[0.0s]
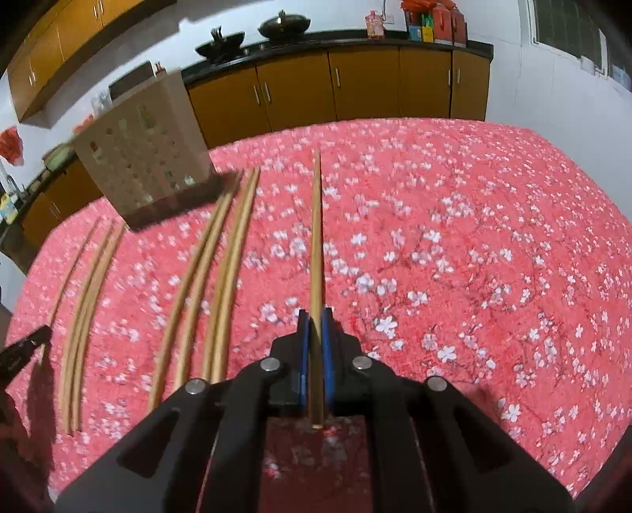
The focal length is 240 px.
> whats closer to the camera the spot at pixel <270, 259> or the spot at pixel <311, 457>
Going with the spot at pixel <311, 457>.
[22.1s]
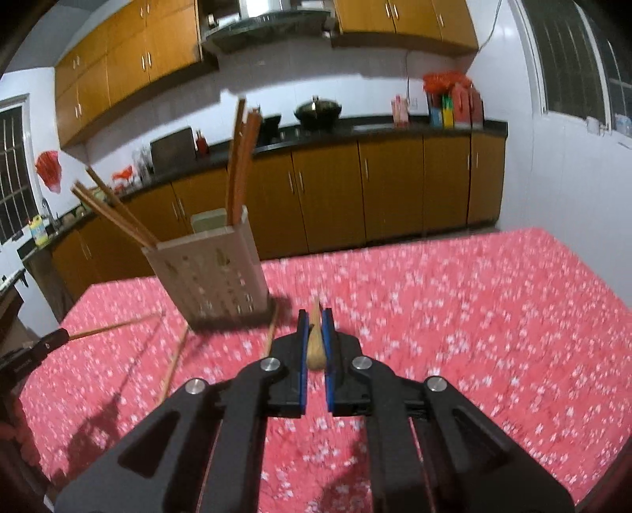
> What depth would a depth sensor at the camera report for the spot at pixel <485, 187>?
I'd estimate 141.2 cm.
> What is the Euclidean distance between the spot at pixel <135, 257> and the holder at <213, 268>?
176.6 cm
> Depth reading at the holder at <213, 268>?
It's 25.9 cm away.
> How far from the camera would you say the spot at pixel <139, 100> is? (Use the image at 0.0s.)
13.3 cm or so.
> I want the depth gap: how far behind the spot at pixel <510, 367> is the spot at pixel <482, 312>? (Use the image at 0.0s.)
Around 2.6 cm, I think.
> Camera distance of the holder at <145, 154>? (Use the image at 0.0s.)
17.6 cm or so.
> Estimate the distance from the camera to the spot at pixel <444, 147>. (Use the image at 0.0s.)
About 25.7 cm from the camera.
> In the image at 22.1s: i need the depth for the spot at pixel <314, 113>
That's 132.7 cm.
